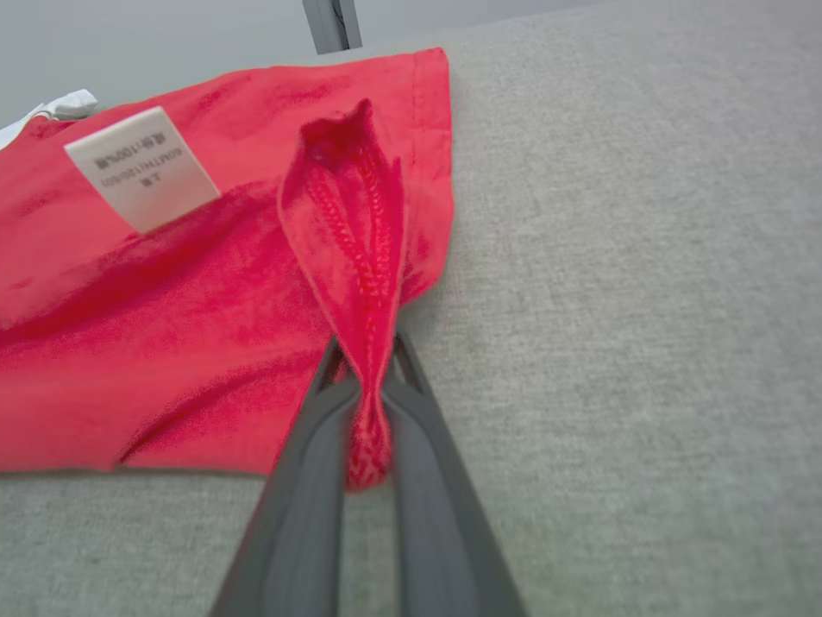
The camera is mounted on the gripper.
Operator: Please provide the camera-relative position of the white care label as an (x, y, z) triple in inches, using the convention x right, y down, z forward.
Robot: (-3.1, -1.9, 5.4)
